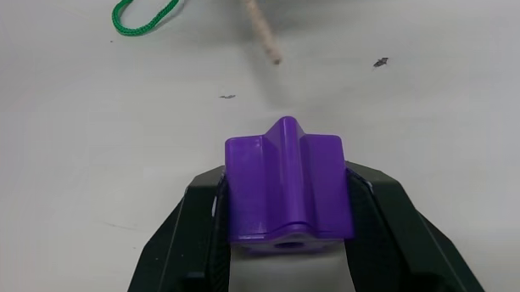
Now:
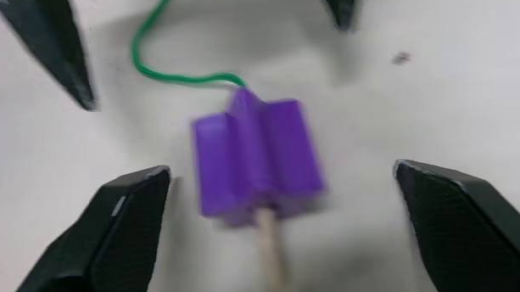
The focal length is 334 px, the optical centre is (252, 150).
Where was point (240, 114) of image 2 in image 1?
moved
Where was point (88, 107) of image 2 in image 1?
moved
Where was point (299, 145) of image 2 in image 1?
moved
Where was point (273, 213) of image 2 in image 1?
moved
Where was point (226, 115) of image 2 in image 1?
moved
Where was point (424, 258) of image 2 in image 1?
on the gripper
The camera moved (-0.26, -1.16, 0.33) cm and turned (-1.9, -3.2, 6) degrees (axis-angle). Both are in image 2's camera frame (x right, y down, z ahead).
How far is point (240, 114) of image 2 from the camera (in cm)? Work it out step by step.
In image 1: it moved, so can't triangulate
Depth ≈ 9.6 cm
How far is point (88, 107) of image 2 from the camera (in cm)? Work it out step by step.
In image 1: it moved, so can't triangulate
Depth ≈ 8.3 cm
